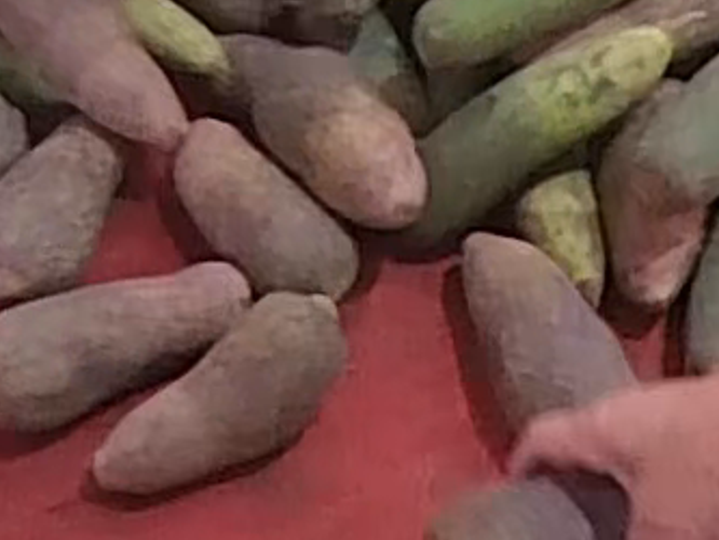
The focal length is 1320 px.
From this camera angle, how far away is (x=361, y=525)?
746 mm

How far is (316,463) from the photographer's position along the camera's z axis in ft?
2.509

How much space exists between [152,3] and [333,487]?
0.346 m

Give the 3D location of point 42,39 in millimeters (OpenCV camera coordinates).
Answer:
(-200, -145, 820)

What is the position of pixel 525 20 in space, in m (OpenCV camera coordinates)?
(0.098, -0.149, 0.793)

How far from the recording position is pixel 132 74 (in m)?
0.819

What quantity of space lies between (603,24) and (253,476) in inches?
13.73

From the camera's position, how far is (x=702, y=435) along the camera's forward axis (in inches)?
21.25

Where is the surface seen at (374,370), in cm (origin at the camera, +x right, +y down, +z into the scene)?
(0.9, 6.0, 80.1)

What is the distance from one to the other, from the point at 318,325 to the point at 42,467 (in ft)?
0.584

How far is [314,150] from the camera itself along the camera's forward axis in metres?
0.781

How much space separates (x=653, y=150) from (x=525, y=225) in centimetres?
10.0

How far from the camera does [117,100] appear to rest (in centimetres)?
81.6

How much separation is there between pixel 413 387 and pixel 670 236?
0.176m

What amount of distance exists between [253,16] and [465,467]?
0.331m

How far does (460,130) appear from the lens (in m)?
0.798

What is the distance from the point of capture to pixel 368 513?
0.751 m

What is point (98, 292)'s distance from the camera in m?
0.762
